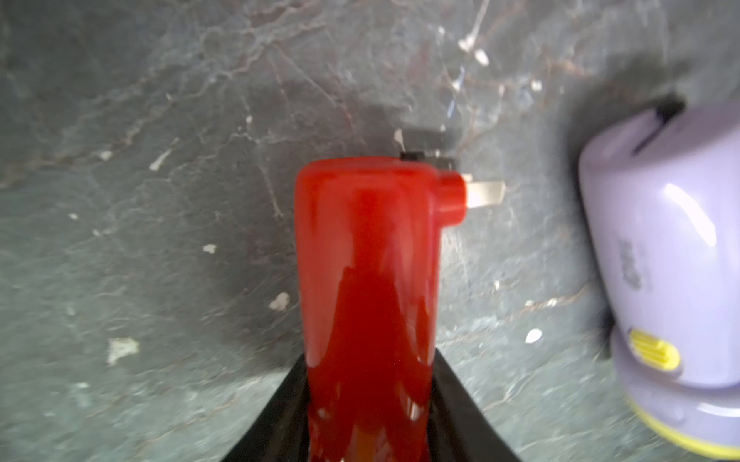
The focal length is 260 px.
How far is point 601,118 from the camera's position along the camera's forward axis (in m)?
0.088

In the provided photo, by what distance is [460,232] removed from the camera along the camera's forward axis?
0.092 m

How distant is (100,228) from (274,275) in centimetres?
4.7

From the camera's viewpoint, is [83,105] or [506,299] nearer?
[83,105]

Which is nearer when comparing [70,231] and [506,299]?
[70,231]

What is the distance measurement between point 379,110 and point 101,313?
0.331 feet

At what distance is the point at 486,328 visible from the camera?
4.31 inches

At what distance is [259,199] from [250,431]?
5.6 cm

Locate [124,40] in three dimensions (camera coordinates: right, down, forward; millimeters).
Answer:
(-57, -39, 60)

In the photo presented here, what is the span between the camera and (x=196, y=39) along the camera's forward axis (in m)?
0.062

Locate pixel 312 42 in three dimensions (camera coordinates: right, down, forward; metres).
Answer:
(-0.015, -0.043, 0.066)

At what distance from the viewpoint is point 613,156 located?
0.075 m

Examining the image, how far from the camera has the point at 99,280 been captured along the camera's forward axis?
0.246 feet

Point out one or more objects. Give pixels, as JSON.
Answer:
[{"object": "red flashlight", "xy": [367, 260]}]

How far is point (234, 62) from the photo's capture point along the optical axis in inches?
2.55

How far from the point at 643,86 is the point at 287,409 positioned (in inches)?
5.77

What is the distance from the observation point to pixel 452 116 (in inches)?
3.11
